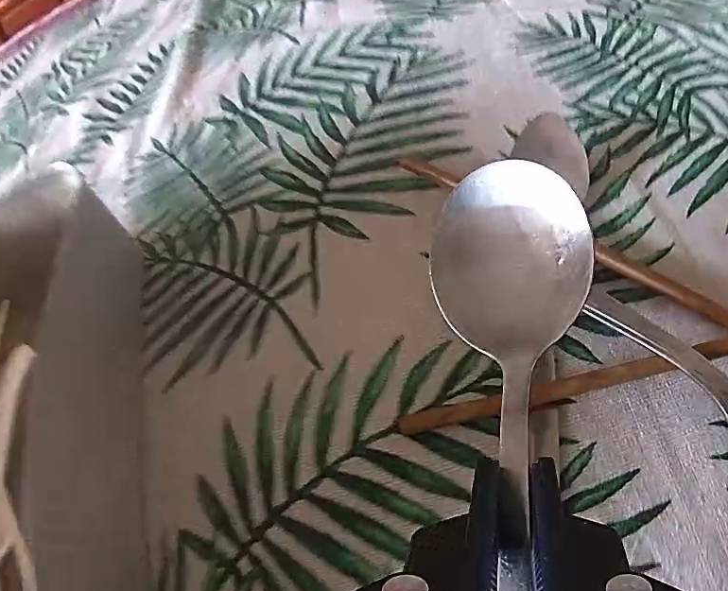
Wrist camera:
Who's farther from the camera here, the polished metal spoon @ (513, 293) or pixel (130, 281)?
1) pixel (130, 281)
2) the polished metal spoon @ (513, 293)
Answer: 1
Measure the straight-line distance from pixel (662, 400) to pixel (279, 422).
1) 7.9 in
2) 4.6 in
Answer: 2
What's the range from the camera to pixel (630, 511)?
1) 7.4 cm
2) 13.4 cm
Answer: 2
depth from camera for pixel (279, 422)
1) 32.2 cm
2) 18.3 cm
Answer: 2
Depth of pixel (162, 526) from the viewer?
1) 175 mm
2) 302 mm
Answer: 1
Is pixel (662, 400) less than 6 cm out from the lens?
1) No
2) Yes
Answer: 1
